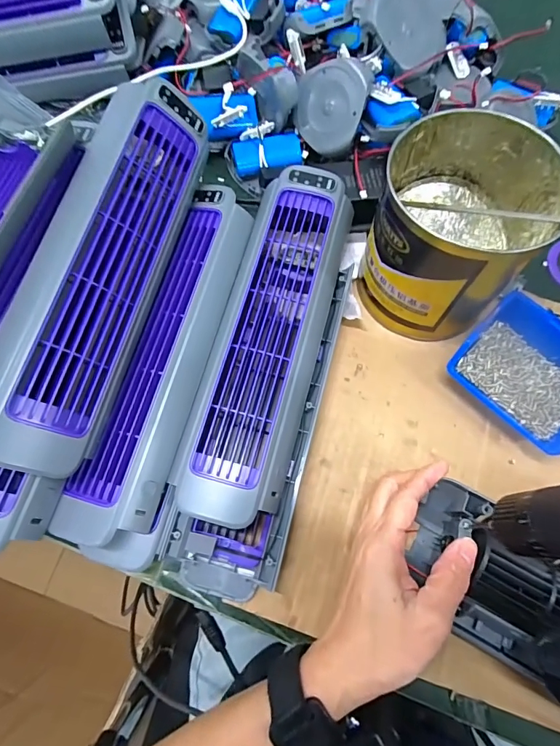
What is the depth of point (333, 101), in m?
0.385
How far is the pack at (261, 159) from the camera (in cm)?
41.0
